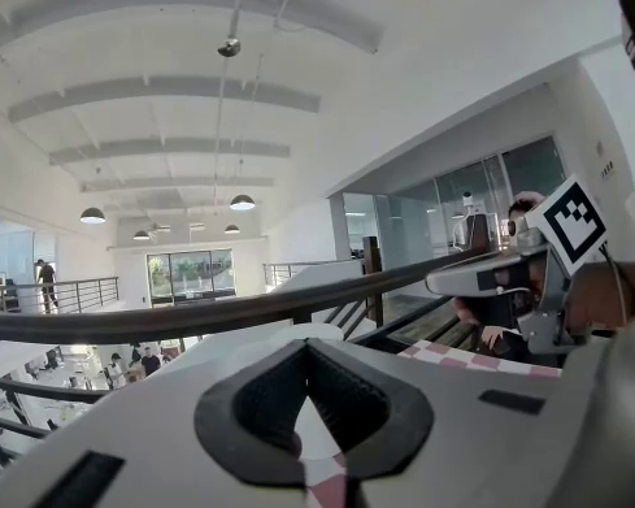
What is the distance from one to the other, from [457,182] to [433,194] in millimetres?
584

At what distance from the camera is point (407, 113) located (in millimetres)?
1602

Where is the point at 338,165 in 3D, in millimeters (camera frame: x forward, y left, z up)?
(2808, -336, 1347)

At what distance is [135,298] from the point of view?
4.758 metres

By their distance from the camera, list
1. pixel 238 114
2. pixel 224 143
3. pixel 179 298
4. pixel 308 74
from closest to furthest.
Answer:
1. pixel 308 74
2. pixel 238 114
3. pixel 224 143
4. pixel 179 298

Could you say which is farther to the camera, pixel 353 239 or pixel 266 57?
pixel 353 239

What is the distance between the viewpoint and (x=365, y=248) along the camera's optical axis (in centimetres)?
265.9

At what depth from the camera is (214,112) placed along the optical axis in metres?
2.604

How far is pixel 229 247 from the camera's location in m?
6.115

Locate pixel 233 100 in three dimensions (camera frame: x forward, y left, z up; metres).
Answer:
(2.400, 1.314, 2.453)

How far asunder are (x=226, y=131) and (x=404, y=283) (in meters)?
4.043

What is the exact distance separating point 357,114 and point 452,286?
2.779m

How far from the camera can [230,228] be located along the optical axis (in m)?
5.721

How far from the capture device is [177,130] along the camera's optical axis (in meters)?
2.751

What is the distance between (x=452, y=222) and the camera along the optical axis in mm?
3214

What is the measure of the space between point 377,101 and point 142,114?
3724 millimetres

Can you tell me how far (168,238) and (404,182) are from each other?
675.3 cm

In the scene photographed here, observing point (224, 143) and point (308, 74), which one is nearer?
point (308, 74)

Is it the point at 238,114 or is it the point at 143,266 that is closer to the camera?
the point at 238,114

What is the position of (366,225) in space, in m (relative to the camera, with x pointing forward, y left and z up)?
(4.662, -1.204, 0.684)

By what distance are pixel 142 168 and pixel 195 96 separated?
8.735 feet

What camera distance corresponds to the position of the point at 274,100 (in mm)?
2576

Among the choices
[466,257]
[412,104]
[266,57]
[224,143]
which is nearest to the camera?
[466,257]
